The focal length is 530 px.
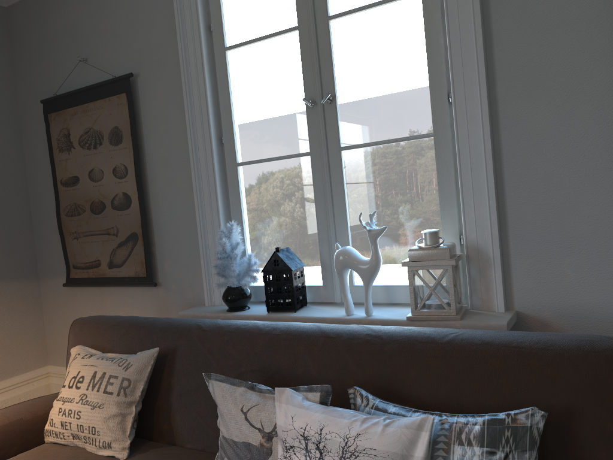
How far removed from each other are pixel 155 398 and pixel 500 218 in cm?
145

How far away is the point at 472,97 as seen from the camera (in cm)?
194

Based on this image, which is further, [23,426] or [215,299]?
[215,299]

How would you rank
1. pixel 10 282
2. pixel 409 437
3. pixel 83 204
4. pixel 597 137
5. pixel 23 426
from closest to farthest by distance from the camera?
1. pixel 409 437
2. pixel 597 137
3. pixel 23 426
4. pixel 83 204
5. pixel 10 282

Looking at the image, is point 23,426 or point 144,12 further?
point 144,12

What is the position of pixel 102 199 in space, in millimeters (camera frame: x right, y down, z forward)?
(-1151, -154, 2989)

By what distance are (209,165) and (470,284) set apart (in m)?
1.36

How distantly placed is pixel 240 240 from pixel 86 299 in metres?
1.33

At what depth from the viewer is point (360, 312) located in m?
2.16

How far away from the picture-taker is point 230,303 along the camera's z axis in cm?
242

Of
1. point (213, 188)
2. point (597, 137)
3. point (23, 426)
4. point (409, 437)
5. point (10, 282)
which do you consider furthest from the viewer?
point (10, 282)

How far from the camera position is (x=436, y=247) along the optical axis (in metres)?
1.91

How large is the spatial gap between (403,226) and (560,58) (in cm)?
83

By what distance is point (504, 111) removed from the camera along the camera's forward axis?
74.9 inches

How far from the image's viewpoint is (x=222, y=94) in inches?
102

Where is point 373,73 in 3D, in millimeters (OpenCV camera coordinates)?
(276, -632, 2193)

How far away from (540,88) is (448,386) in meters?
1.08

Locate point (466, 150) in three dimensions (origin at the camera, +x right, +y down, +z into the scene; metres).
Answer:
(0.59, -0.28, 1.97)

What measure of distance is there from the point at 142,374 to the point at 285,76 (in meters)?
1.40

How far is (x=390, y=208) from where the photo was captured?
221 cm

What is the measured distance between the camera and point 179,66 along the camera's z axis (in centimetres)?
266

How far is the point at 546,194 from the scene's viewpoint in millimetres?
1857

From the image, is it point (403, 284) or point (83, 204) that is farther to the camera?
point (83, 204)
